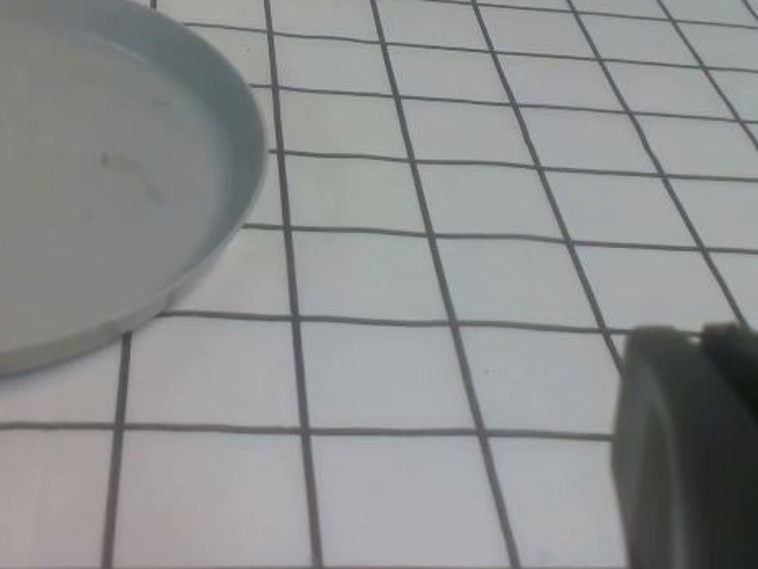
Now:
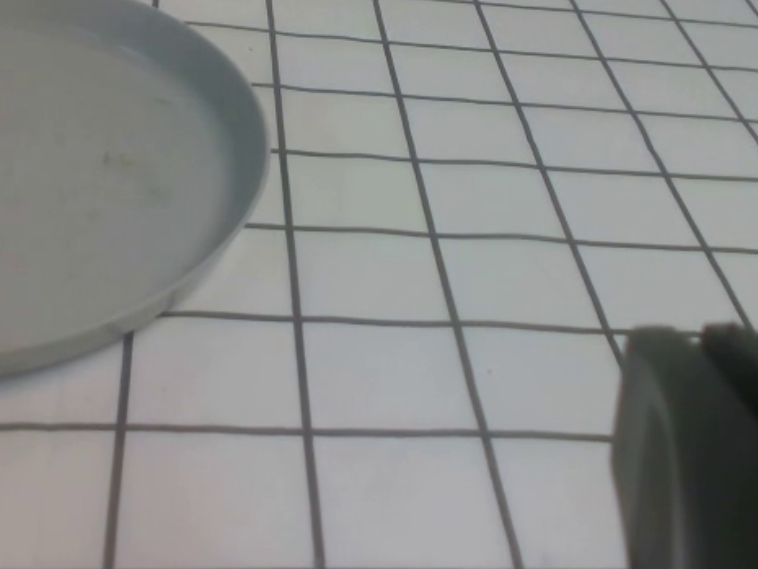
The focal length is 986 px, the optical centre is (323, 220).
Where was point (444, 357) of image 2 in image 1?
[441, 357]
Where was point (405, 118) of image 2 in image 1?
[402, 119]
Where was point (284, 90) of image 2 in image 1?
[282, 91]
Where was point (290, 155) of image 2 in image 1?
[289, 156]
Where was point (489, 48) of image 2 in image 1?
[487, 49]
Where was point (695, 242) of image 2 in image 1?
[692, 242]
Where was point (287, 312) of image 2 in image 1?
[285, 311]
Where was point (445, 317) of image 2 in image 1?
[443, 316]
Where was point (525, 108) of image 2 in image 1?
[523, 109]
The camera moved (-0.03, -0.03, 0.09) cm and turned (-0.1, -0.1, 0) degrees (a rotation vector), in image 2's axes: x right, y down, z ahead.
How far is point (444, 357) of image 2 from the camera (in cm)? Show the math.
In image 1: (441, 357)
Lens distortion: small
Without the rotation = (441, 357) rotated by (0.1, 0.1, 0) degrees = (443, 355)
Parallax in y = 355 - 357 = -2 px, too small to triangulate
Depth ≈ 28.8 cm
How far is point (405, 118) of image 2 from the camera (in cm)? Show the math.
In image 1: (402, 119)
Lens distortion: small
Without the rotation = (402, 119) rotated by (0.1, 0.1, 0) degrees = (404, 117)
Parallax in x = 404 - 405 = -1 px, too small to triangulate
Depth ≈ 37.7 cm
